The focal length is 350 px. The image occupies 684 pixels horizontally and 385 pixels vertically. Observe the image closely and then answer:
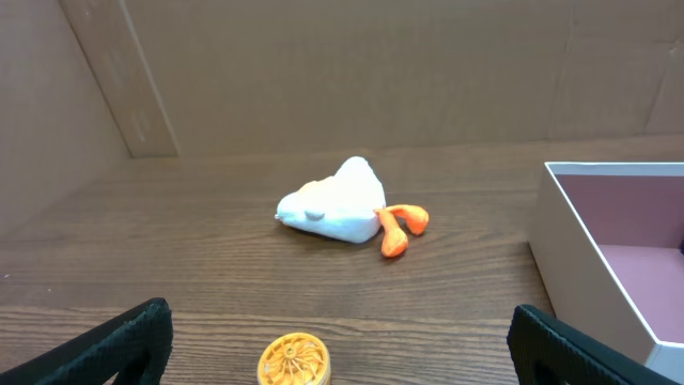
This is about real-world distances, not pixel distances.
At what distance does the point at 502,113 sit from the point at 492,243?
28.6cm

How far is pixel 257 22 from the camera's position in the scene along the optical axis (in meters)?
0.533

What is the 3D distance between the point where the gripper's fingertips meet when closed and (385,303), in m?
0.227

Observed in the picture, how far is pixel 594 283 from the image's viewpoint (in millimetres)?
213

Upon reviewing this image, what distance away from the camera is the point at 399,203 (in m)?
0.451

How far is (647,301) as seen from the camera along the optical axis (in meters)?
0.282

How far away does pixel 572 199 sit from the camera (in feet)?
1.015

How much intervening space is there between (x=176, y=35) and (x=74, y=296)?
1.360 feet

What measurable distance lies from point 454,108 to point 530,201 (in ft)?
0.693

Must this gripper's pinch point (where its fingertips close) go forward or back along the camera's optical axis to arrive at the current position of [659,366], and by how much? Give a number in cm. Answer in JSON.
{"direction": "forward", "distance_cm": 6.3}

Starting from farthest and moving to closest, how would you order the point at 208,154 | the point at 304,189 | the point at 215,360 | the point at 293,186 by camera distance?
the point at 208,154 > the point at 293,186 > the point at 304,189 > the point at 215,360

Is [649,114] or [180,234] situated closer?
[180,234]

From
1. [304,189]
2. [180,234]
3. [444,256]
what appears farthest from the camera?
[180,234]

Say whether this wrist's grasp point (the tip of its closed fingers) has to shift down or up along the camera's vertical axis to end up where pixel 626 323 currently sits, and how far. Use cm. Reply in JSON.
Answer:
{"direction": "down", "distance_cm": 3.3}

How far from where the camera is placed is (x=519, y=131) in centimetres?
57.2

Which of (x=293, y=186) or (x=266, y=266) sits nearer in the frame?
(x=266, y=266)

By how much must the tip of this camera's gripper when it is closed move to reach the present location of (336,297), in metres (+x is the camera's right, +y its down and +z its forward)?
(-0.006, 0.063, 0.227)

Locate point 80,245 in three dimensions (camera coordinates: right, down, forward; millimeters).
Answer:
(-336, 66, 439)

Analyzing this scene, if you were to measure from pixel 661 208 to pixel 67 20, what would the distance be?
83.5cm

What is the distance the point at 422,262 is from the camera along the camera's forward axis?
0.351 m

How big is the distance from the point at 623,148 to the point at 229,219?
0.588 metres

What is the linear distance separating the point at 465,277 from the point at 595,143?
38.6cm

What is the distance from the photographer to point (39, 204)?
20.79 inches

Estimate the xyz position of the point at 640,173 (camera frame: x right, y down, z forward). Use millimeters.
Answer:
(253, -17, 292)

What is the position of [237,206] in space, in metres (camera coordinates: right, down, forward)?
(-0.148, 0.018, 0.485)

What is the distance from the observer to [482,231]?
0.384 m

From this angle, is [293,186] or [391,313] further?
[293,186]
